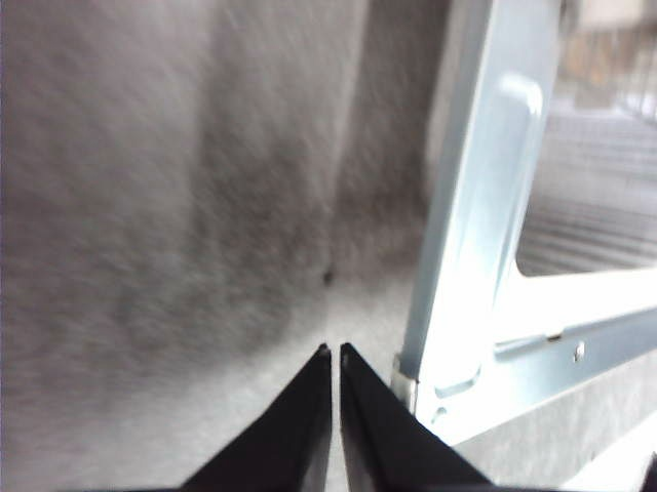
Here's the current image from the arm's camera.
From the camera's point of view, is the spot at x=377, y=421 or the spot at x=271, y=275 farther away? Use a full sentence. Comparing the spot at x=271, y=275 with the spot at x=377, y=421, the object at greater depth is the spot at x=271, y=275.
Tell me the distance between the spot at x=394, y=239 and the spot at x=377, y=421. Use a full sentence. The distance of the spot at x=394, y=239 from the spot at x=377, y=421 is about 0.077 m.
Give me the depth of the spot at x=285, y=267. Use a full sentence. The spot at x=285, y=267 sits 0.125 m from the camera.
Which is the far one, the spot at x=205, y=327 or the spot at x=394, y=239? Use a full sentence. Of the spot at x=205, y=327 and the spot at x=394, y=239, the more distant from the viewpoint is the spot at x=394, y=239.
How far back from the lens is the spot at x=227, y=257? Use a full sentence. The camera is separated from the spot at x=227, y=257 by 0.113 m.
